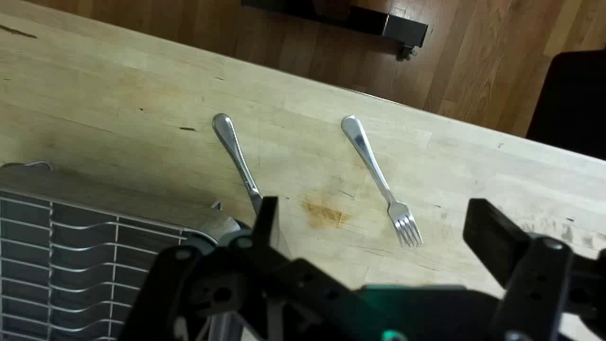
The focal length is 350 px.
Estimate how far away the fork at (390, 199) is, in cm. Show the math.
Real span: about 20.5 cm
Edge pixels: (348, 116), (415, 246)
Apparent span = sqrt((415 - 348)^2 + (246 - 116)^2) = 146 px
Depth = focal length * real span / apparent span = 350 * 20.5 / 146 = 49.1 cm
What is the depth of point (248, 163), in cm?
47.7
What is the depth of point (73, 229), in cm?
46.8
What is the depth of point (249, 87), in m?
0.452
